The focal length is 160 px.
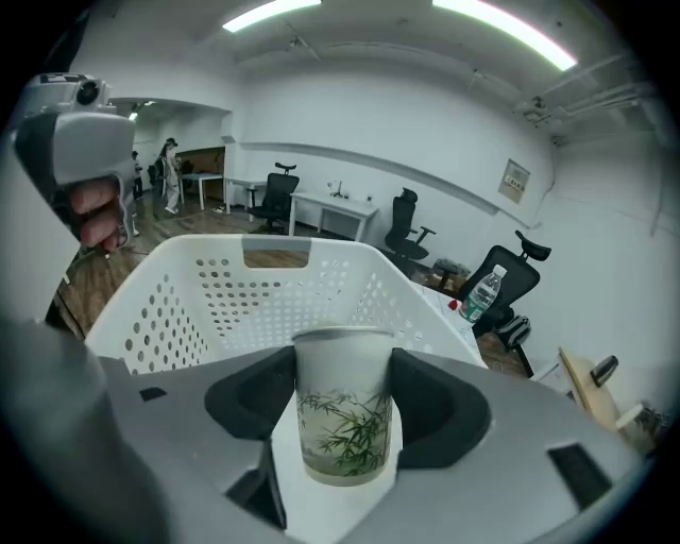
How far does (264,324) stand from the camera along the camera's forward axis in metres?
0.231

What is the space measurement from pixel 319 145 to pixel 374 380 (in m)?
2.993

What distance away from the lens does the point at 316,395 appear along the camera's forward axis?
0.242 feet

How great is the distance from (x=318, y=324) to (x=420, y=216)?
8.470 feet

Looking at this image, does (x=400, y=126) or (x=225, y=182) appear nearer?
(x=400, y=126)

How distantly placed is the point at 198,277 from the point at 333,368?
19.1 cm

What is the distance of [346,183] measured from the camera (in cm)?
241.6

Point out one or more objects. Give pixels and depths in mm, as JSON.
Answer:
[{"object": "cup", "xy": [342, 409], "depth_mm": 68}]

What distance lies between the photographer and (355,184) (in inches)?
93.85

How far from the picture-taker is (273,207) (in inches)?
89.82

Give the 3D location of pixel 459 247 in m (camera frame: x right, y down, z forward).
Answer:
(1.949, -0.394, 2.274)

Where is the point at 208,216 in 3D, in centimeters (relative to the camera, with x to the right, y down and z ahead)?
(-267.7, -110.9, 261.0)

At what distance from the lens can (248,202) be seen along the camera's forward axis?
308.2 cm

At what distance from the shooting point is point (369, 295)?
0.721 ft

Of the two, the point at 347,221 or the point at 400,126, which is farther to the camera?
the point at 347,221

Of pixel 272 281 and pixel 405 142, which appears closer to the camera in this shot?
pixel 272 281

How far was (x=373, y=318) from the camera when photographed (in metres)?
0.208

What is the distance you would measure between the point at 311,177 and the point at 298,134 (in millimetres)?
805
